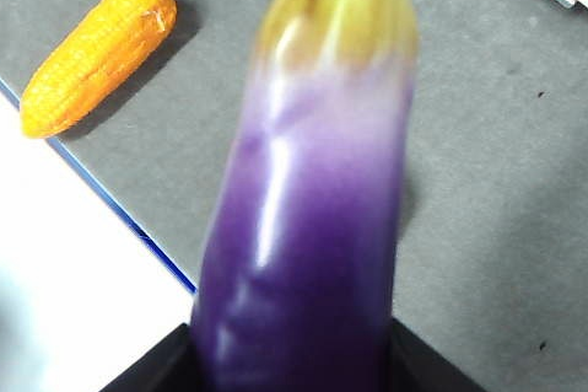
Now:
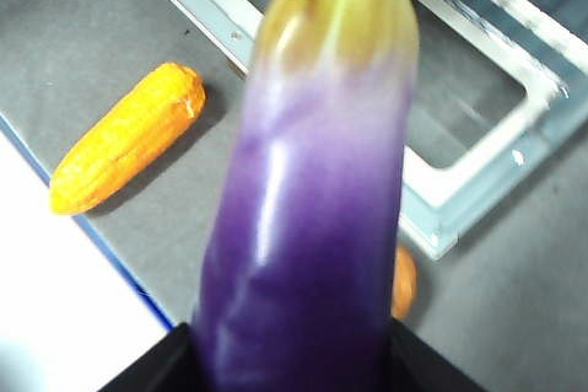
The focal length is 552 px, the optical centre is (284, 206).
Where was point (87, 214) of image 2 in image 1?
[61, 136]
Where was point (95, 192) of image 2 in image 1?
[66, 113]
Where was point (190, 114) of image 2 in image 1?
[161, 28]
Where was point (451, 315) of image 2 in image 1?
[433, 224]
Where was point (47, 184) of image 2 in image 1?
[16, 107]
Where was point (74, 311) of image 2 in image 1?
[54, 234]
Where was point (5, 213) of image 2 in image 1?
out of view
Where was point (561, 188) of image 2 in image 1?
[545, 91]
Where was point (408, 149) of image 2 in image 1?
hidden
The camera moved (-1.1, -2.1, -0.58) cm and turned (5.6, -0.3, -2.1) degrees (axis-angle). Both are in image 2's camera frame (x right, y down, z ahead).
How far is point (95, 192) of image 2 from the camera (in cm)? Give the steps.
Match in image 1: (66, 113)
Lens distortion: small
Without the rotation = (66, 113) rotated by (-5.6, 0.3, 2.1) degrees = (74, 160)
Shift in y = 160 - 192 = -32 px
Pixels from centre = 160 - 206 = -46 px
Depth = (focal length × move down - pixels from centre × move ahead) / shift = (552 × (-2.1) - (-46) × (-0.58)) / (-32) = (-1159.2 - 26.68) / (-32) = -1185.88 / (-32) = 37.1 cm
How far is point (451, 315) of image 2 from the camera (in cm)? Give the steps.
Match in image 1: (433, 224)
Lens distortion: small
Without the rotation = (433, 224) rotated by (-5.6, 0.3, 2.1) degrees = (436, 284)
Shift in y = 284 - 315 = -31 px
Pixels from centre = 284 - 206 = 78 px
Depth = (focal length × move down - pixels from centre × move ahead) / shift = (552 × (-2.1) - 78 × (-0.58)) / (-31) = (-1159.2 - (-45.24)) / (-31) = -1113.96 / (-31) = 35.9 cm
